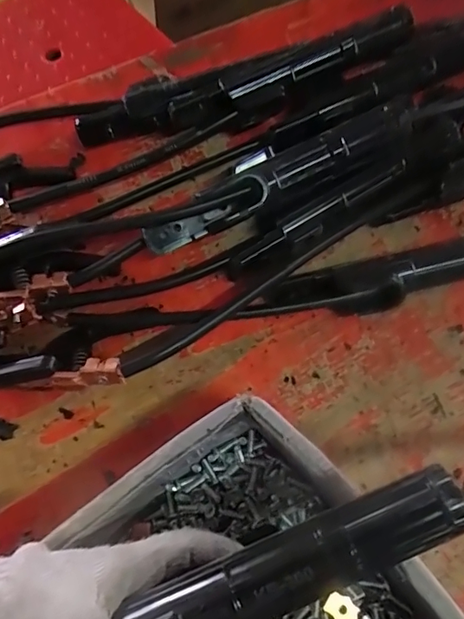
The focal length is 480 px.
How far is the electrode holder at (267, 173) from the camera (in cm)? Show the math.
Edges: (142, 230), (377, 136)
Real span ≈ 17.0 cm
Span in the image = sqrt((377 - 142)^2 + (230 - 136)^2) = 253 px
Distance = focal length * real span / span in the image = 480 * 17.0 / 253 = 32.3 cm
